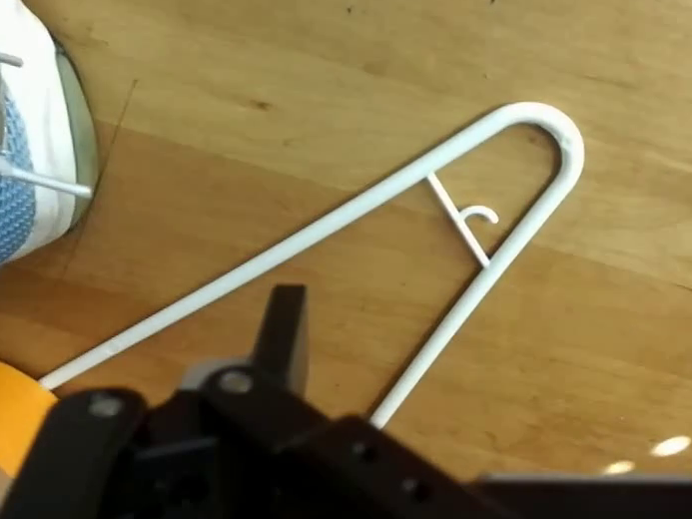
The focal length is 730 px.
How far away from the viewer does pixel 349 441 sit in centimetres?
9.4

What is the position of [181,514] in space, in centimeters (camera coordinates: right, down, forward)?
(-2.6, 4.0, 11.7)

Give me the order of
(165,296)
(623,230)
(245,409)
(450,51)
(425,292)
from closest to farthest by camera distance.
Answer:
(245,409)
(450,51)
(623,230)
(425,292)
(165,296)

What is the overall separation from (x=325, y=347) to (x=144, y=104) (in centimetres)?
13.4

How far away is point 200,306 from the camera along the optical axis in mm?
339

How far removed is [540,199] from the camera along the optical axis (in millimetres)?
292

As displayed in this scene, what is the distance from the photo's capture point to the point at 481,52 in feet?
0.883

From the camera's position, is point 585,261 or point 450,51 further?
point 585,261

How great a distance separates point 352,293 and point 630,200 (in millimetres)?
123

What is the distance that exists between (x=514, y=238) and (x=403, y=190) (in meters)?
0.050

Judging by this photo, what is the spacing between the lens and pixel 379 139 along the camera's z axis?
0.291 m

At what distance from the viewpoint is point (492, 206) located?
297 mm

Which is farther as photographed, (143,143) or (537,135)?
(143,143)

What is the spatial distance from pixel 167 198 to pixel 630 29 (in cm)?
19.7

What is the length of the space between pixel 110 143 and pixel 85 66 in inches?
1.29

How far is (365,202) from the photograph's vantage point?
0.988ft

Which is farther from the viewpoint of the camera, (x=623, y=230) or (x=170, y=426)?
(x=623, y=230)

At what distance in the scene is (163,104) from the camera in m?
0.298

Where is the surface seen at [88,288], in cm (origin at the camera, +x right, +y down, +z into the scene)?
(-12.0, 1.4, 34.5)

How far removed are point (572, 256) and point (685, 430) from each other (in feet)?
0.345

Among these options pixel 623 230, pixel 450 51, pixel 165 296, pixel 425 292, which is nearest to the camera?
pixel 450 51

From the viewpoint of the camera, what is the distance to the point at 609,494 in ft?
0.307

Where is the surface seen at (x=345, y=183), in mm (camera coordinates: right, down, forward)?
(0, -32, 302)
